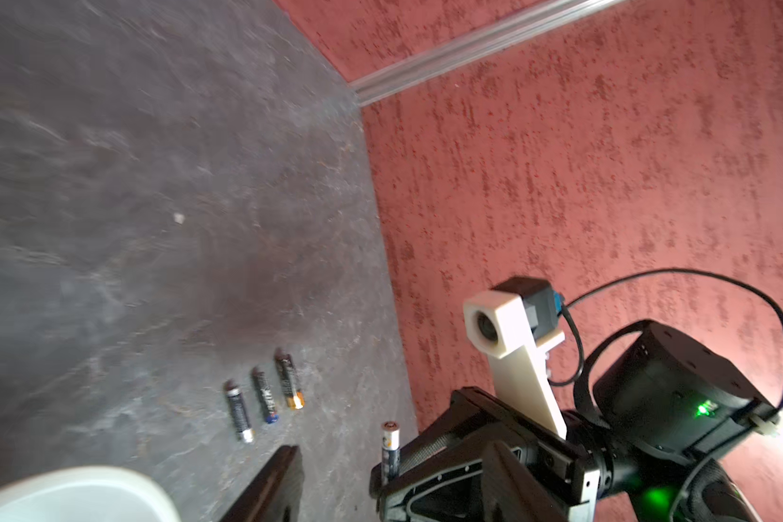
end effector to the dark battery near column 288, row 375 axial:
174 millimetres.
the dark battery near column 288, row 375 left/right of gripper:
Left.
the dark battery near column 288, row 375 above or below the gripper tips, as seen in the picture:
Above.
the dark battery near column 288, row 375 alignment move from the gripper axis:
99 millimetres left, 131 millimetres down.
